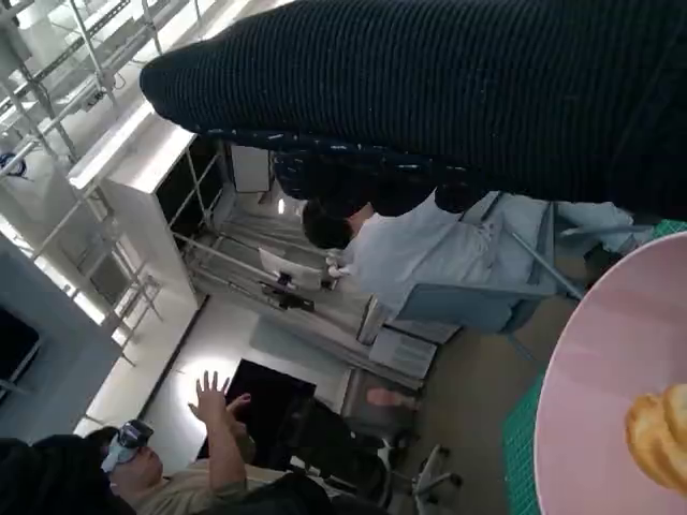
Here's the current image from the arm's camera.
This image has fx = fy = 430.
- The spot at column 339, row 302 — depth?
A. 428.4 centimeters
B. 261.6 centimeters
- A
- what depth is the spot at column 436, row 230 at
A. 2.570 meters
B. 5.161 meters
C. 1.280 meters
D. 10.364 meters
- C
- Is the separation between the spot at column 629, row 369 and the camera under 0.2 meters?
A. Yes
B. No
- B
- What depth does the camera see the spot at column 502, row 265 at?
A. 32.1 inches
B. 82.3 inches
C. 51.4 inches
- C
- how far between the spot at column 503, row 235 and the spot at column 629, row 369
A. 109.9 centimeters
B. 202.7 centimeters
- A
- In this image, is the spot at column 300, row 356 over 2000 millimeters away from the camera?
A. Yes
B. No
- A
